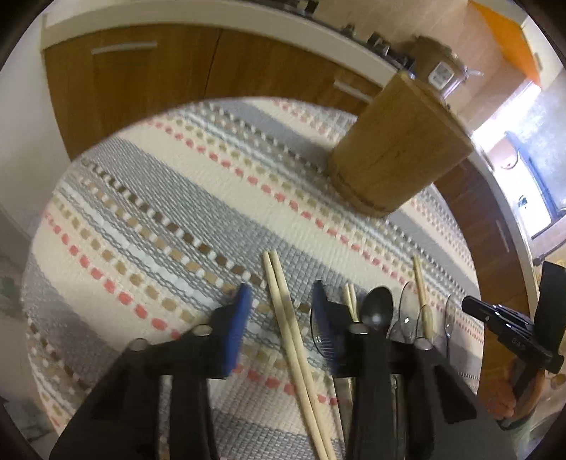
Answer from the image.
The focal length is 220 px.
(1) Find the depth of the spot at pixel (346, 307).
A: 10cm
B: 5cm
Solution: A
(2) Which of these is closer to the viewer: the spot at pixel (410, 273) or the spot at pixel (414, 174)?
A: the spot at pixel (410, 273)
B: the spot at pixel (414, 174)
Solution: B
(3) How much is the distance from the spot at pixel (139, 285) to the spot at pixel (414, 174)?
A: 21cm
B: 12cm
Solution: A
